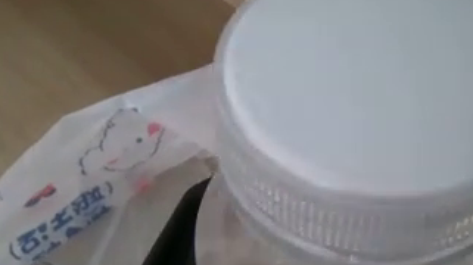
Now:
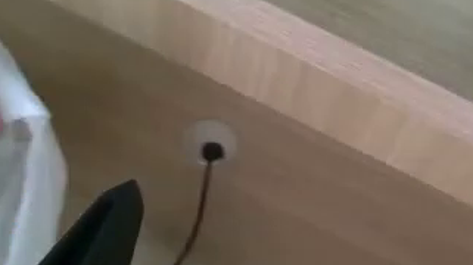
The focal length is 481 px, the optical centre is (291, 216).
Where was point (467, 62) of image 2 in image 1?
out of view
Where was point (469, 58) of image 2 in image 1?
out of view
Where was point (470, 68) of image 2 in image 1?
out of view
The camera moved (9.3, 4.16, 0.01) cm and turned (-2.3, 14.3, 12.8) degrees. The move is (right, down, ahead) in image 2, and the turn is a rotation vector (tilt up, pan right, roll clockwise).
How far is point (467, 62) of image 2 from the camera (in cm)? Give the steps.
Match in image 1: out of view, so can't triangulate
Estimated depth ≈ 30.0 cm
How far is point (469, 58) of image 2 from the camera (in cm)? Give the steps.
Match in image 1: out of view, so can't triangulate
Estimated depth ≈ 30.2 cm
